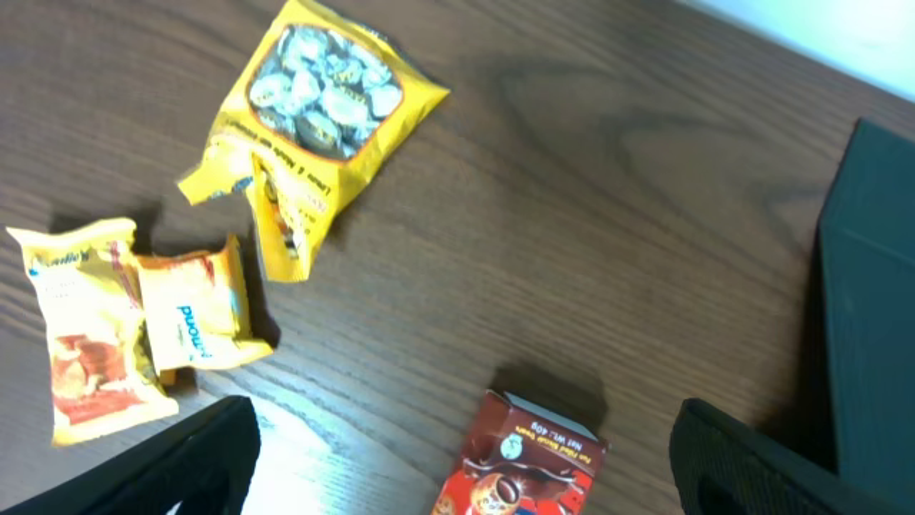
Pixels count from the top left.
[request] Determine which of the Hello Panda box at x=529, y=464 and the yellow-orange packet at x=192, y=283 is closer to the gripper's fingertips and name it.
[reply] the Hello Panda box
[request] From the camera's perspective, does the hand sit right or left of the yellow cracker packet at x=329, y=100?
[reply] right
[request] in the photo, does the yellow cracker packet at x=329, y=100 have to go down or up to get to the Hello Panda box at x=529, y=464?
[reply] down
